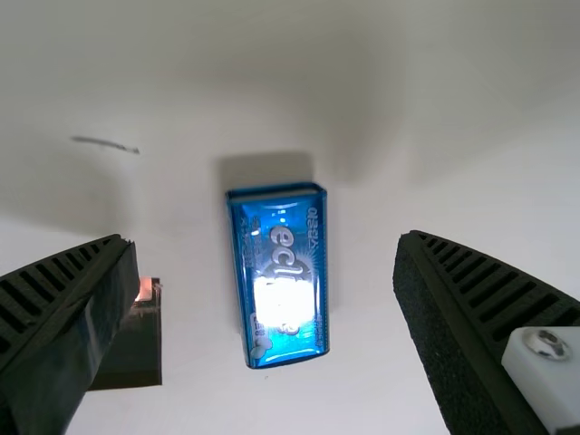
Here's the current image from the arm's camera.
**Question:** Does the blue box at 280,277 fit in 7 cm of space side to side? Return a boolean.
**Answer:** true

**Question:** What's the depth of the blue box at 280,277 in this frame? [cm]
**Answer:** about 14.8 cm

